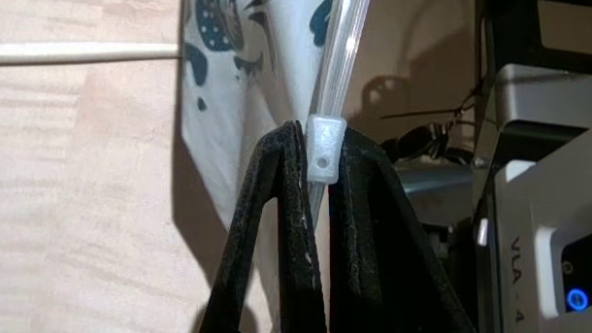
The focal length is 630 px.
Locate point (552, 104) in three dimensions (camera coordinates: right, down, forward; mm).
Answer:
(204, -49, 521)

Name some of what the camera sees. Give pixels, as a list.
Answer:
- small white slider (323, 149)

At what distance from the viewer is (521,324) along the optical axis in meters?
0.444

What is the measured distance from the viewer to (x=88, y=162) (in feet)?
0.917

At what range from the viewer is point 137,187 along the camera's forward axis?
11.05 inches

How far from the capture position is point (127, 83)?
29.8 centimetres

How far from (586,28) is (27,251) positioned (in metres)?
0.502

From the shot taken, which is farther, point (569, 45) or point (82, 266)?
point (569, 45)

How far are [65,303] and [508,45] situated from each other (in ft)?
1.391

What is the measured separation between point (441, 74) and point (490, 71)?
0.746 metres

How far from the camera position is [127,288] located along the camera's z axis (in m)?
0.264

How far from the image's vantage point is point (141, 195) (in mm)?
280

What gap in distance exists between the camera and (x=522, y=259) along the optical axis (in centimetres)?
45.6

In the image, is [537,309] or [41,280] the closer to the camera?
[41,280]

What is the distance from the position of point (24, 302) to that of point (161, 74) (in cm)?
12.2

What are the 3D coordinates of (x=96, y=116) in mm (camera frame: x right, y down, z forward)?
(-93, -22, 288)

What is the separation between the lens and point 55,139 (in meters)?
0.279
